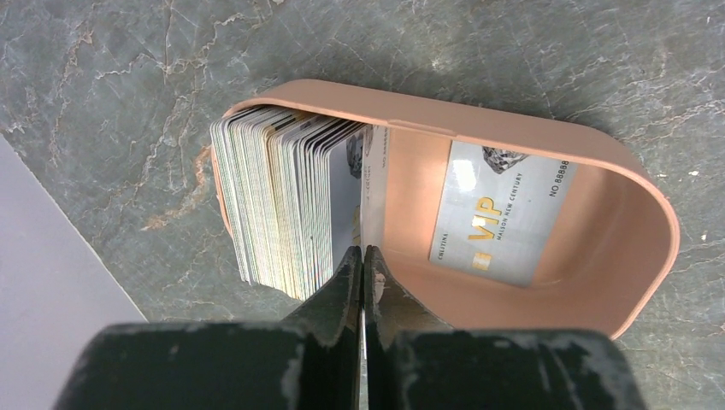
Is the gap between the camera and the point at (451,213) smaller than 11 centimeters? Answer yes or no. No.
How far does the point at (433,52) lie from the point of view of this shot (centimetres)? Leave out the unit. 15.7
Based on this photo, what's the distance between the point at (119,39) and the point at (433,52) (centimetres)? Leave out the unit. 17.7
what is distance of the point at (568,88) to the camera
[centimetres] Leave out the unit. 14.8
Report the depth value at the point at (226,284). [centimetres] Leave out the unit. 29.8
